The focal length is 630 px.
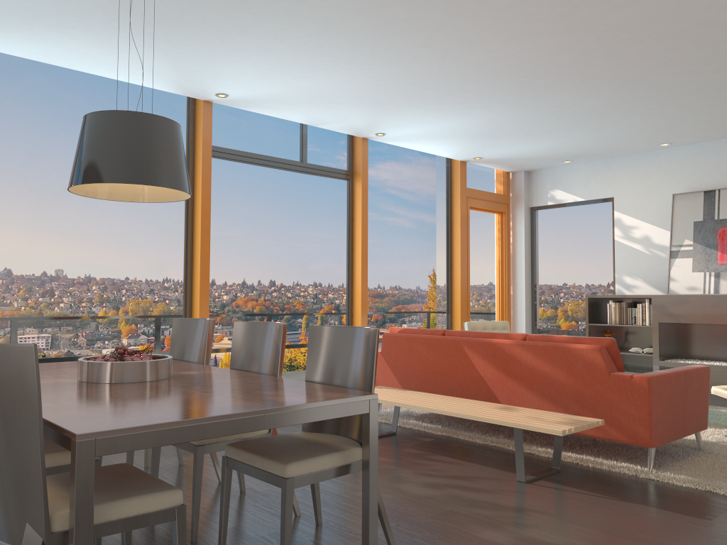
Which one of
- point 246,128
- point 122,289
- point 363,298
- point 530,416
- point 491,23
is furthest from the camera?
point 363,298

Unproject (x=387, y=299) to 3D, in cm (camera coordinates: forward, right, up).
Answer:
(849, 33, -43)

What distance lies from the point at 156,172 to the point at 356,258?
522 centimetres

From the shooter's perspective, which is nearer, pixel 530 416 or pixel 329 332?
pixel 329 332

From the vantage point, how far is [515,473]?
396 centimetres

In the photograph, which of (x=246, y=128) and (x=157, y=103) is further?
(x=246, y=128)

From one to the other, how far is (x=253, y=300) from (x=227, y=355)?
26.7 inches

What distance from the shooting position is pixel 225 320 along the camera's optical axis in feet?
22.4

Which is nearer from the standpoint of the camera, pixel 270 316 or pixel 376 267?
pixel 270 316

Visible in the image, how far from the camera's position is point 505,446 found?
4644mm

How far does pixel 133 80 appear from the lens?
5.94 meters

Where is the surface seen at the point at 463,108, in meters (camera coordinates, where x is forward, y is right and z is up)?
(6.79, 1.08, 1.70)

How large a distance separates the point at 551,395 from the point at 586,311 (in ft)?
15.0

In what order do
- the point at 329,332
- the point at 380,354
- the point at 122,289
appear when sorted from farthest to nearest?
the point at 122,289 → the point at 380,354 → the point at 329,332

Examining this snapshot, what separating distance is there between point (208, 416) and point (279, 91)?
187 inches

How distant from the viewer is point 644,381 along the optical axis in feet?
12.6

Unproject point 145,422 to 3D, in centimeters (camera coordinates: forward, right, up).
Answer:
(194, -67, -48)

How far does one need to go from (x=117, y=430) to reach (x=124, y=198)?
1.76 m

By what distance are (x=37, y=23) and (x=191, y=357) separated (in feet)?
9.28

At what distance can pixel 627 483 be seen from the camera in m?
3.76

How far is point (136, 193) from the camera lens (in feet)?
10.9

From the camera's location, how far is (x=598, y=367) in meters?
4.03

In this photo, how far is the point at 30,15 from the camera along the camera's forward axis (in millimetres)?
4588
